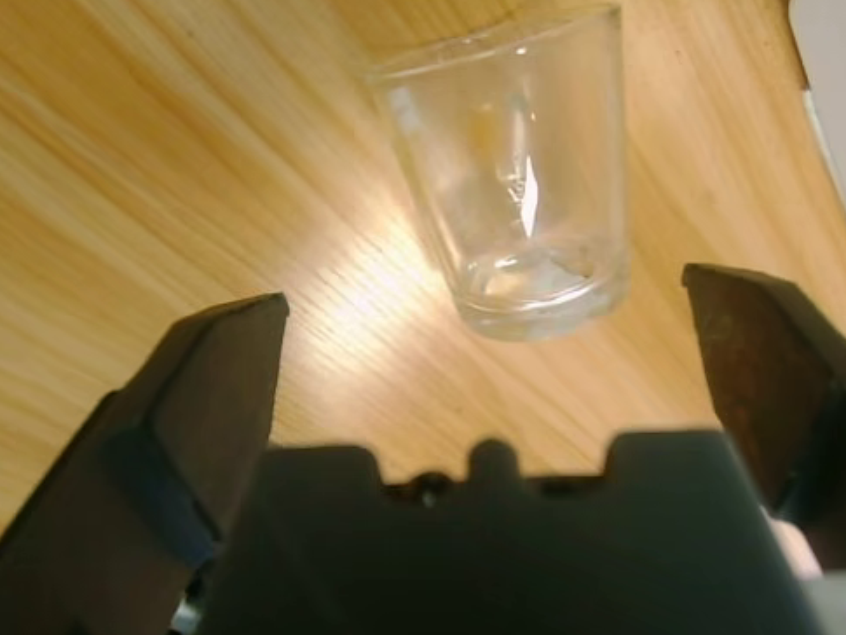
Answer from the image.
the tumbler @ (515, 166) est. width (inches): 3.4
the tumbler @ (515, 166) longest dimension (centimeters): 12.8
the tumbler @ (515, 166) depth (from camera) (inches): 7.9
